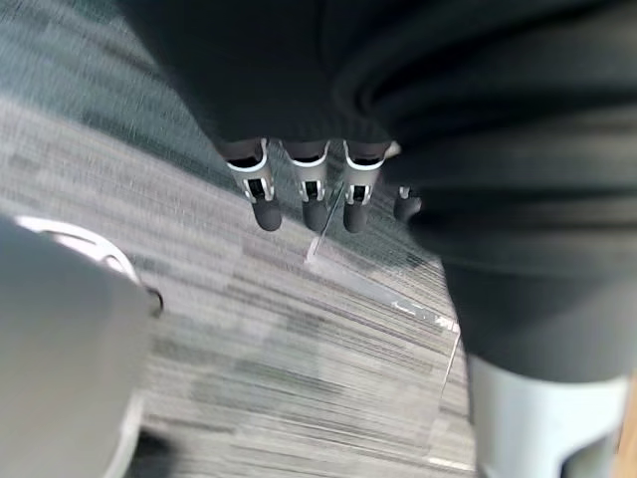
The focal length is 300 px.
Operator: Does point (177, 337) appear closer to the camera than point (485, 299) in this picture? True or false?
Robot: false
Operator: Does point (504, 415) appear closer to the camera than point (216, 292) in this picture? True or false?
Robot: true
Operator: Roughly how far is point (383, 43) from point (216, 292) in the actual scene?
Robot: 51.6cm
Operator: What's the distance from my viewpoint to point (383, 43)?
Robot: 5.0cm
Operator: What distance separates point (142, 16) from the camera?
Robot: 5.7cm
Operator: Give an estimate of the distance between point (485, 299) and point (142, 16).
Robot: 8.6cm
Operator: What's the depth to point (563, 296)?
Robot: 5.2cm
Operator: how far point (177, 337) from point (504, 415)
Robot: 52.9cm
